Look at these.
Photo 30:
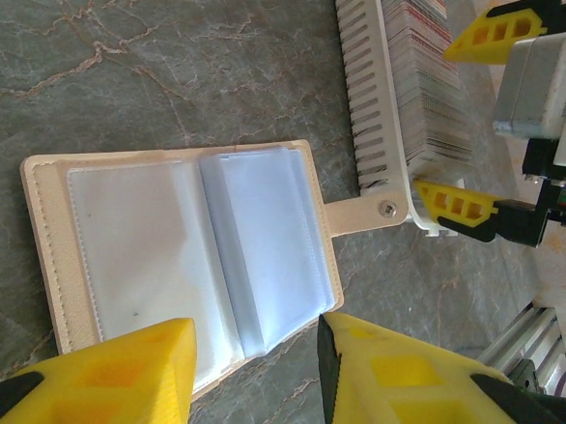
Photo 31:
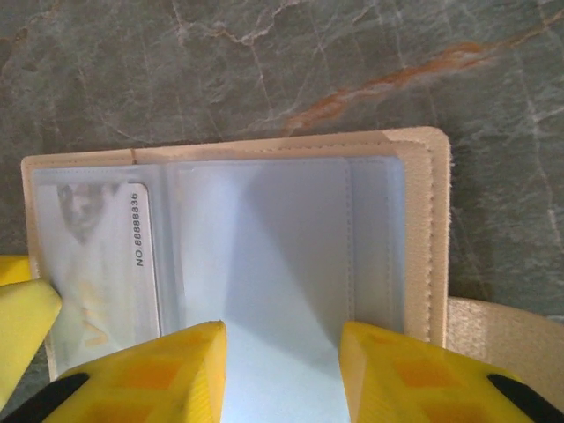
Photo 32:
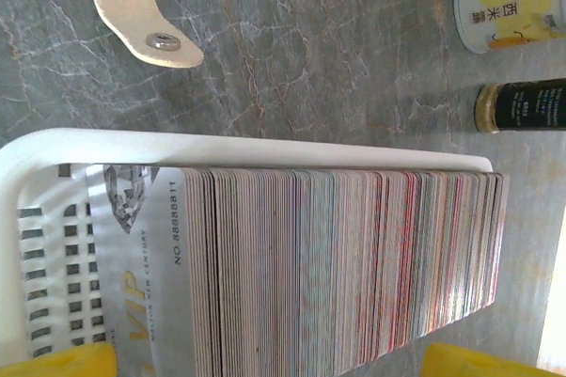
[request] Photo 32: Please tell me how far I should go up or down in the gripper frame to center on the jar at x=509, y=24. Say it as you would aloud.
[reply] Up: eighty-five millimetres.
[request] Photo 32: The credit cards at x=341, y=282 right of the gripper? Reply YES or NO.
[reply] YES.
